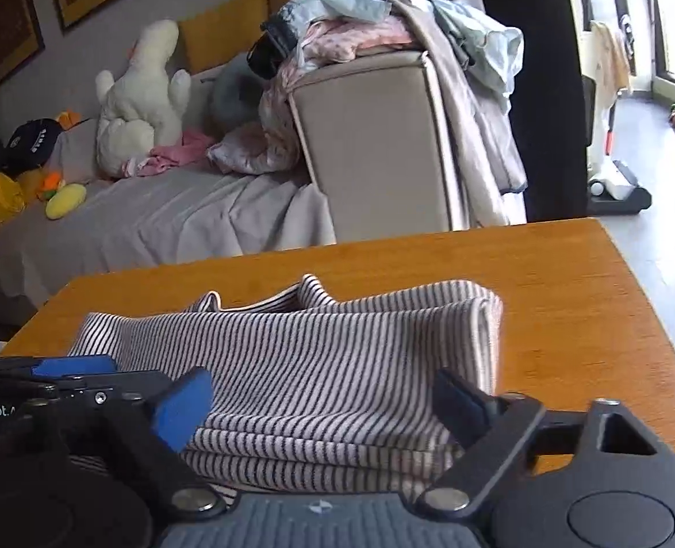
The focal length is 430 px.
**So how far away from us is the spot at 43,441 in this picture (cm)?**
About 6.7 cm from the camera.

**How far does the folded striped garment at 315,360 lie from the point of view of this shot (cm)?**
18.4 cm, roughly.

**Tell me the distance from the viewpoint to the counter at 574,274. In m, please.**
Around 0.264 m.

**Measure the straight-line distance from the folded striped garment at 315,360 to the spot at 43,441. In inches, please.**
About 5.0 in.

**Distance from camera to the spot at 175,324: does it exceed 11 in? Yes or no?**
No.

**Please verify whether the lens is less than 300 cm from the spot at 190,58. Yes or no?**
Yes.

